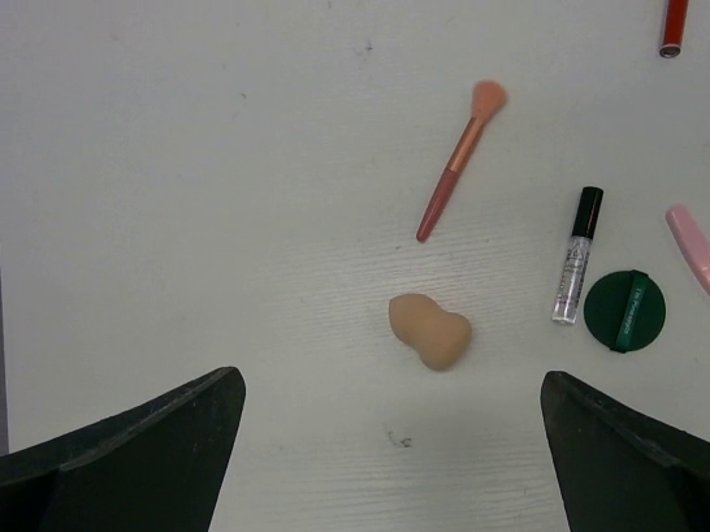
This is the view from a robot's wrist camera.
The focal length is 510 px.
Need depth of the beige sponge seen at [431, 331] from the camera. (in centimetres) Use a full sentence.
In this image, the depth of the beige sponge seen at [431, 331] is roughly 30.7 centimetres.
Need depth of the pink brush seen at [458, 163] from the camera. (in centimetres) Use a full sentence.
In this image, the depth of the pink brush seen at [458, 163] is roughly 33.6 centimetres.
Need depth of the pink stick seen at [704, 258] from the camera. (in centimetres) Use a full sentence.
In this image, the depth of the pink stick seen at [704, 258] is roughly 32.3 centimetres.
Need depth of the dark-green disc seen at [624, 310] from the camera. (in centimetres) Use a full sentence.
In this image, the depth of the dark-green disc seen at [624, 310] is roughly 32.0 centimetres.
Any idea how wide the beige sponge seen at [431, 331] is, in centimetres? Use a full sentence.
In reality, the beige sponge seen at [431, 331] is 3.2 centimetres wide.
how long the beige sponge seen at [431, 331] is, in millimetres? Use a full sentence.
Based on the photo, the length of the beige sponge seen at [431, 331] is estimated at 54 millimetres.
